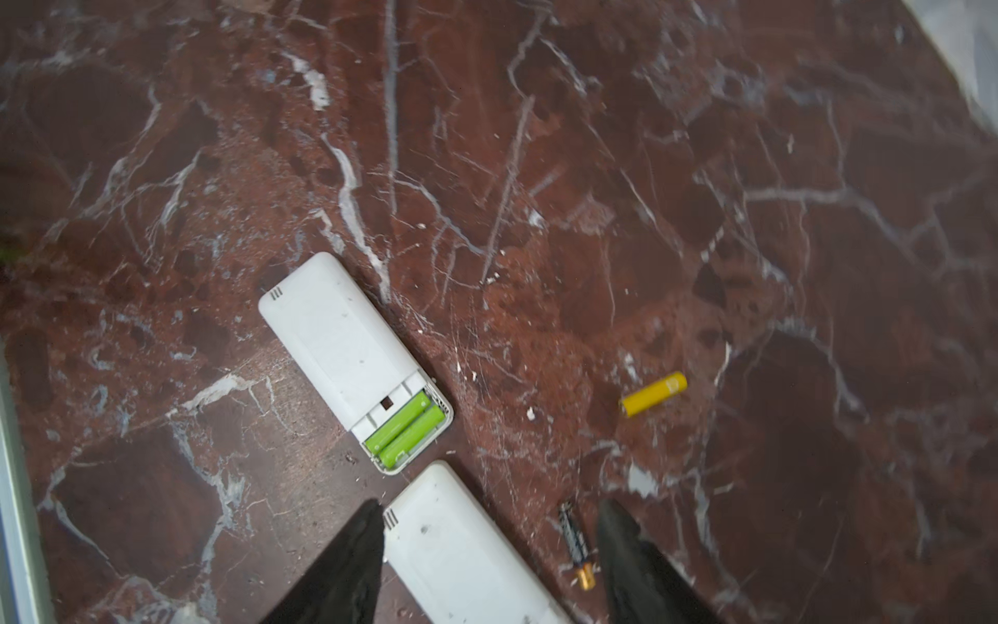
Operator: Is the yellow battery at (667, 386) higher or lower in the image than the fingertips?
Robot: The yellow battery at (667, 386) is higher in the image.
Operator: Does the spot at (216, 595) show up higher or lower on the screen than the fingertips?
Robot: The spot at (216, 595) is lower in the camera image.
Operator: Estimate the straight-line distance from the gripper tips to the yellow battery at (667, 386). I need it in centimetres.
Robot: I'd put it at 17.0 cm.
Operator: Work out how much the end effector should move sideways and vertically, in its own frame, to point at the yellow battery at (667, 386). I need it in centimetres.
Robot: It's 11.6 cm right and 4.9 cm down in the gripper's frame.
